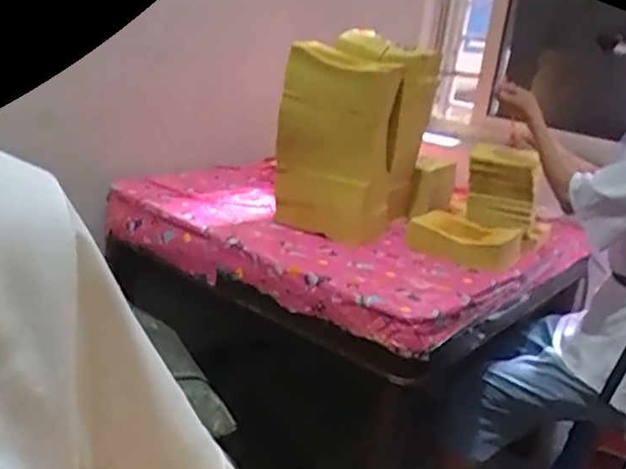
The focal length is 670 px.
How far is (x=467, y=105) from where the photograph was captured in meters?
2.272

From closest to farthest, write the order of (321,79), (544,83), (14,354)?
(14,354) < (321,79) < (544,83)

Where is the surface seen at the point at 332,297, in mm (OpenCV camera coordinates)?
(39, 128, 1365)

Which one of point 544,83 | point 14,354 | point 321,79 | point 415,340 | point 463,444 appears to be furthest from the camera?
point 544,83

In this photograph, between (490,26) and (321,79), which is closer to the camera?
(321,79)

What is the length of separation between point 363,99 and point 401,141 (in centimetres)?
23.4

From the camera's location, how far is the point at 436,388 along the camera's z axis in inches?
69.19

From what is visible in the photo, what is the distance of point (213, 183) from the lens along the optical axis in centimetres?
206.3

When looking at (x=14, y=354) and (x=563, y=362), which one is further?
(x=563, y=362)

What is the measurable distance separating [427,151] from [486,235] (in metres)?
0.417

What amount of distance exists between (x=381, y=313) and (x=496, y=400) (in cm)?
50.2

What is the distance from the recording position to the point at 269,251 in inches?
59.54

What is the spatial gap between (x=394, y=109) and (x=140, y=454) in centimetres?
148.8

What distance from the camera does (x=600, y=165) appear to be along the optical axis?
5.638 feet

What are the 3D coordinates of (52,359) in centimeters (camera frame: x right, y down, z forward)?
(-8.3, 4.0, 21.5)

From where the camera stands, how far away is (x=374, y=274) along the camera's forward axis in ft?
4.974

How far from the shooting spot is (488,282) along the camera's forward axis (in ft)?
4.972

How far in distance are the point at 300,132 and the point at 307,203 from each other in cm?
16.7

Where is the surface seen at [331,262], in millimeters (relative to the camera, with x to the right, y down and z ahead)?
(41, 63, 1495)

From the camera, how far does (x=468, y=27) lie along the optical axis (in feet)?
7.678

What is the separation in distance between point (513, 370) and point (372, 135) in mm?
661

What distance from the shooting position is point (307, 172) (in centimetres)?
158.4

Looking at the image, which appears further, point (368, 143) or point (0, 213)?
point (368, 143)
